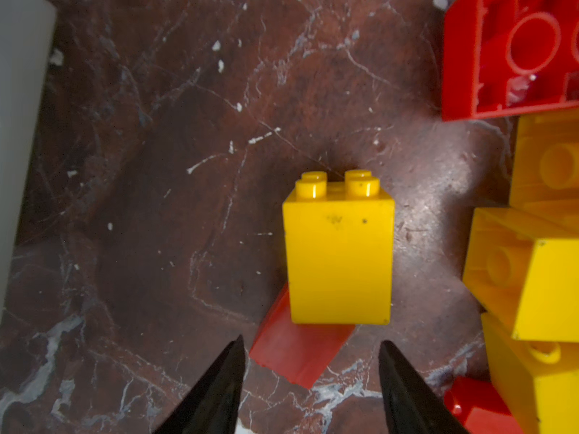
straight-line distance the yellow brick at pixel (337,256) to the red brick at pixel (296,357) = 5.7 centimeters
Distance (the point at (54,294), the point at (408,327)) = 17.9 centimeters
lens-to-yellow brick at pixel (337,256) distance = 7.3 centimeters
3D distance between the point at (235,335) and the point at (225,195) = 6.8 centimeters
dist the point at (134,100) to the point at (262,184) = 5.9 centimeters
